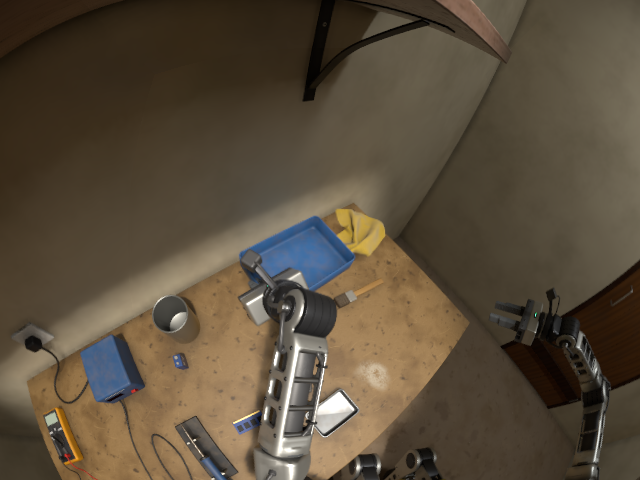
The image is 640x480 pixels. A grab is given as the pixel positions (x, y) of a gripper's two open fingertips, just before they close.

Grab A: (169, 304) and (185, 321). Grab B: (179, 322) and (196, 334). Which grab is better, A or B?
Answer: B

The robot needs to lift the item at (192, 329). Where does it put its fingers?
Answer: [[176, 343], [196, 311]]

